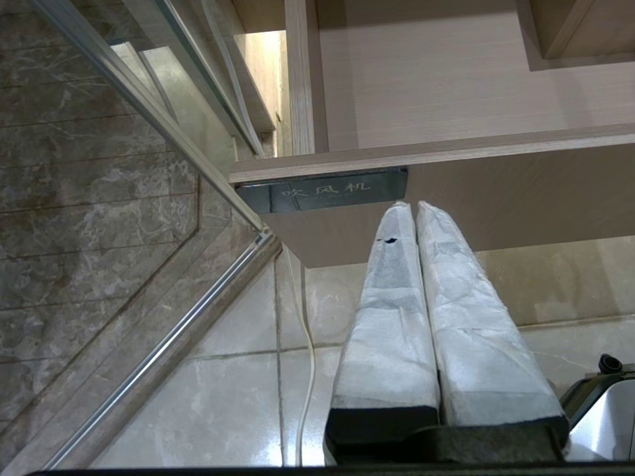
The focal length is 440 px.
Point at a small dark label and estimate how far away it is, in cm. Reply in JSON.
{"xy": [323, 190], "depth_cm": 26.3}
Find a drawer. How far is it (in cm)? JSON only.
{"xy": [549, 179], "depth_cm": 28.8}
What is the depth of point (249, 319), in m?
0.642
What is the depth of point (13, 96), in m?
0.726
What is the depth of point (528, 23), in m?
0.496
